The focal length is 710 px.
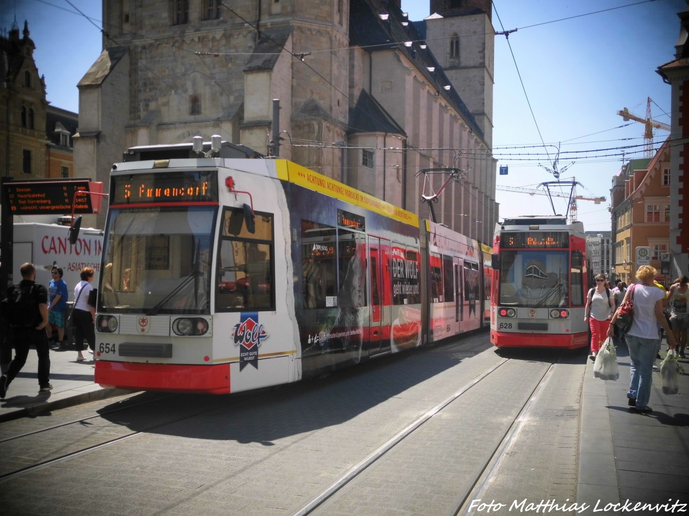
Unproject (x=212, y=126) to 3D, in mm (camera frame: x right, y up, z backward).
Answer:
(-7212, 7180, -39062)

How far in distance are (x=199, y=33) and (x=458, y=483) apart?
3832cm

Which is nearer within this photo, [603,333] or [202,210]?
[202,210]

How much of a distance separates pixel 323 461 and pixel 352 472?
0.50 m

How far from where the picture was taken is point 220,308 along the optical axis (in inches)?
324

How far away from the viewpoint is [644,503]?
4871mm

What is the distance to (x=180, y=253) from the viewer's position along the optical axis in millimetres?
8258

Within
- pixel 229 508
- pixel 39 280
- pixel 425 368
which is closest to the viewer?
pixel 229 508

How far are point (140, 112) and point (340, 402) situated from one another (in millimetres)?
34807

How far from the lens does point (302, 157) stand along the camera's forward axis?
39.5 metres

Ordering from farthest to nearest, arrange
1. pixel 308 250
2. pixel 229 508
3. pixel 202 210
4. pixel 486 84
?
1. pixel 486 84
2. pixel 308 250
3. pixel 202 210
4. pixel 229 508

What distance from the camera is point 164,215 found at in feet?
27.6

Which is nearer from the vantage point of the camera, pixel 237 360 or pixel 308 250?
pixel 237 360

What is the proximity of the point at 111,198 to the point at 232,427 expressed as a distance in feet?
10.6

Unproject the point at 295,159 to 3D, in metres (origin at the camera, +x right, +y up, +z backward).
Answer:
(-2.71, 5.48, -39.47)

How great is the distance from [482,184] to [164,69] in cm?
4643

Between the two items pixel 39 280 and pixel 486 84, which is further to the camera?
pixel 486 84

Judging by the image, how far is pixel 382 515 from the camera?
4887 millimetres

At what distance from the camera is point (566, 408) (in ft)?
31.0

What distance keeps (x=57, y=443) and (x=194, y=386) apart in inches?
65.6

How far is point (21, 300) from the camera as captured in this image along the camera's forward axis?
9109 mm

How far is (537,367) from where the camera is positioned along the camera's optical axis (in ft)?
47.8

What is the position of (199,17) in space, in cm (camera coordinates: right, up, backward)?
(-816, 1356, -4019)
